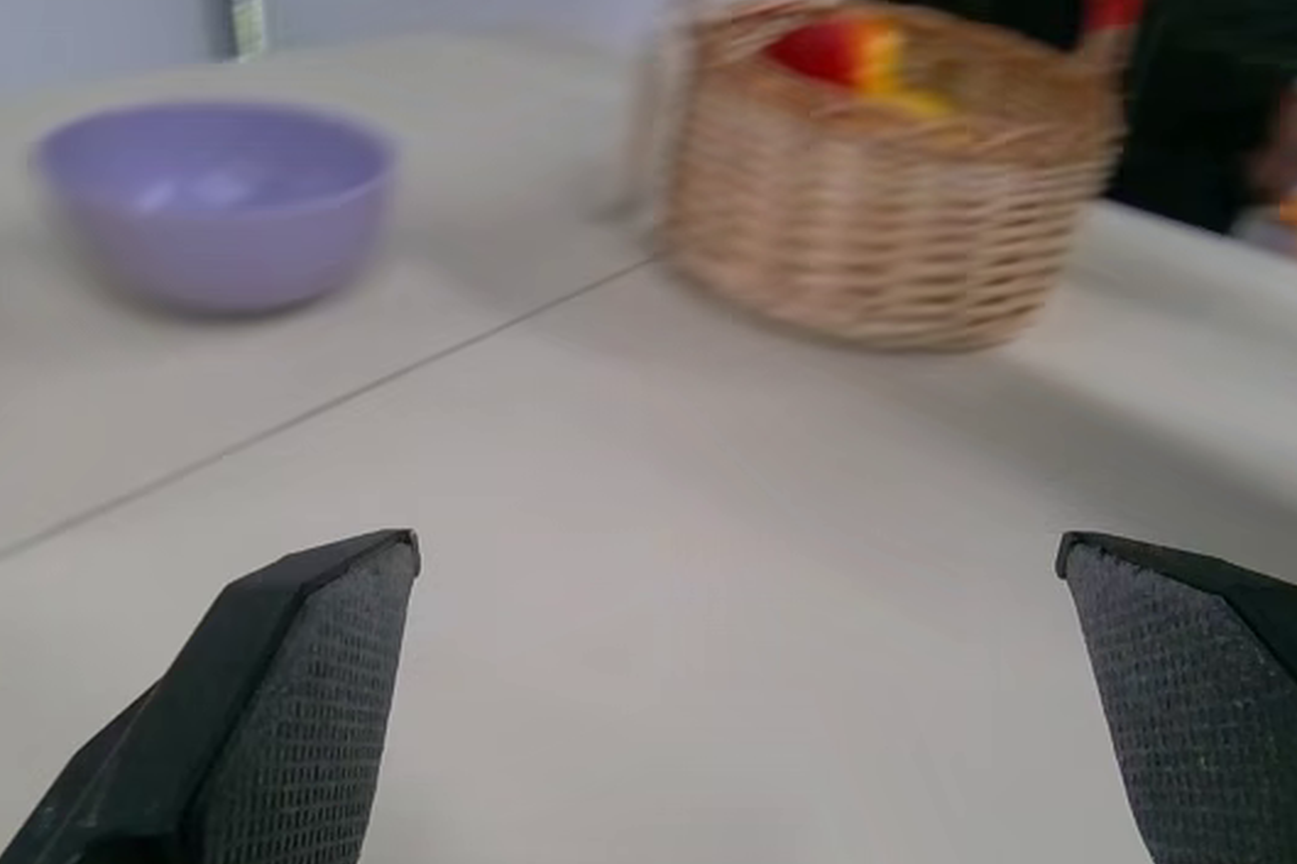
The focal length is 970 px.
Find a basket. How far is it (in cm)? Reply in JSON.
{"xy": [889, 199], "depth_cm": 37.3}
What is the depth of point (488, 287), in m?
0.419
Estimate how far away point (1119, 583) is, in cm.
9.0
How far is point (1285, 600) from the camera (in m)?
0.075
